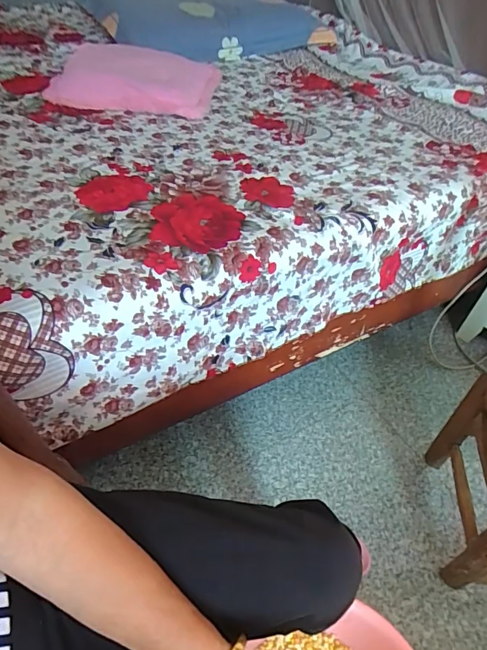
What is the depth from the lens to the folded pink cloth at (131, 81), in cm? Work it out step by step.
Edge pixels: (52, 78), (214, 92)
True size across the view ≈ 41.1 cm
Size in pixels = sqrt((214 - 52)^2 + (92 - 78)^2) = 163 px
Focal length ≈ 420 px
Depth = focal length * true size / size in pixels = 420 * 41.1 / 163 = 105.9 cm
